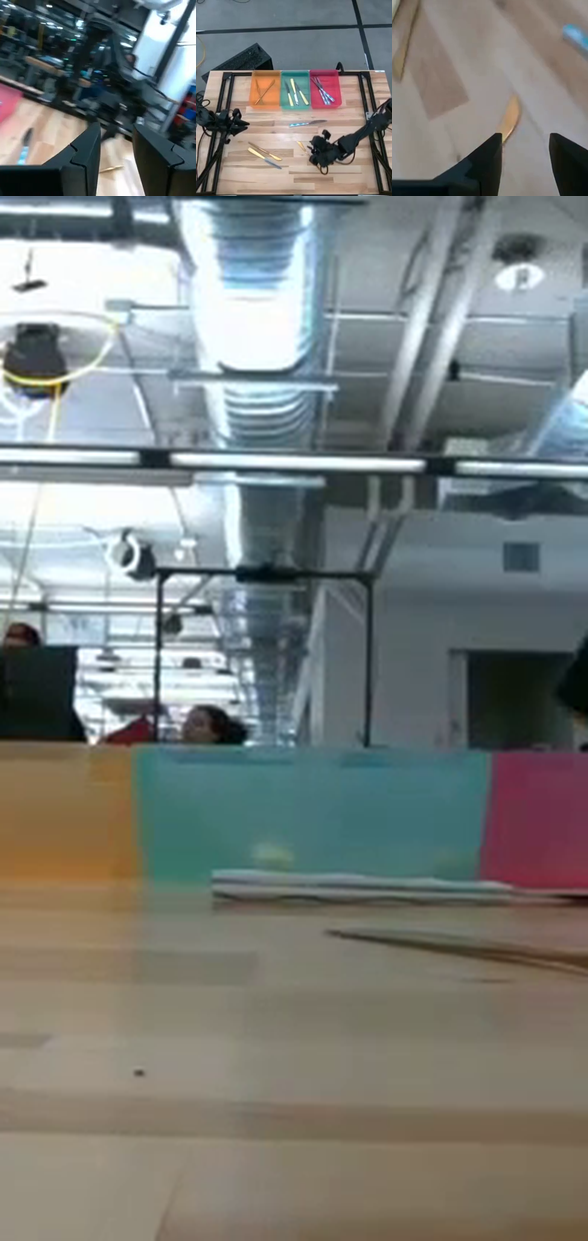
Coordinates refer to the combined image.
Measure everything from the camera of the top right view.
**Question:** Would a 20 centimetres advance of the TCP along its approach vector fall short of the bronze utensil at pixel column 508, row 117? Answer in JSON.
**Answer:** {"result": false}

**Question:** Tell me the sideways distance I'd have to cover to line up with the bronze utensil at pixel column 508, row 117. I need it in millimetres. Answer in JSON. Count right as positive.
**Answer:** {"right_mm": -11}

